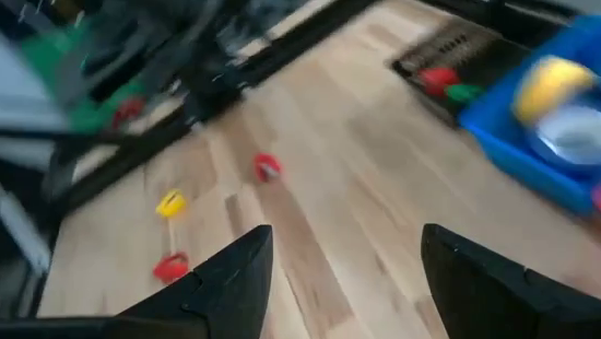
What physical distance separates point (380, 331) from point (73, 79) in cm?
108.0

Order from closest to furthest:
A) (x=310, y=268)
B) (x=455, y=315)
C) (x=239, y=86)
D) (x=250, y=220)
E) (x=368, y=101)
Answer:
(x=455, y=315) → (x=310, y=268) → (x=250, y=220) → (x=368, y=101) → (x=239, y=86)

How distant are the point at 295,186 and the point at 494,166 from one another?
0.21 metres

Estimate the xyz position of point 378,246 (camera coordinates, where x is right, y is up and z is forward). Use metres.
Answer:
(0.072, -0.071, 0.319)

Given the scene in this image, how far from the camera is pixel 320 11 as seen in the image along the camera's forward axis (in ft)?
2.17

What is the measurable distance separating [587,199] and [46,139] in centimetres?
69.2

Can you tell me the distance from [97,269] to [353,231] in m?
0.39

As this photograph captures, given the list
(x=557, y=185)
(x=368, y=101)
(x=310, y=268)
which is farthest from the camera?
(x=368, y=101)

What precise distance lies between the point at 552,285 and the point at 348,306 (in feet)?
0.82

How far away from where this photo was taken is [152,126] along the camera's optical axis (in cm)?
67.4

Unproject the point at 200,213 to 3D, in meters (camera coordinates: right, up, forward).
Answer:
(-0.133, -0.059, 0.477)

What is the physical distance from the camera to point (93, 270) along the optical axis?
0.51m

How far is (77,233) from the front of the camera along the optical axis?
60.3 cm

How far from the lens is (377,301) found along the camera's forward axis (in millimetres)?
287

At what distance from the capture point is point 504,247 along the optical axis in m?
0.27

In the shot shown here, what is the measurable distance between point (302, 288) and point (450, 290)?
0.26 meters

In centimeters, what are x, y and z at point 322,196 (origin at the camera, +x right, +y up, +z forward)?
(2.5, -3.0, 39.1)

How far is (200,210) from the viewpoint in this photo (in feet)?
1.58

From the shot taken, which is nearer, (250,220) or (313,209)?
(313,209)

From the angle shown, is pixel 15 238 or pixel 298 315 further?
pixel 15 238

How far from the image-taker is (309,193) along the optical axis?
15.95 inches

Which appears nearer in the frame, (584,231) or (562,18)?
(584,231)

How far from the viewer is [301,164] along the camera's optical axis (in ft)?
1.45
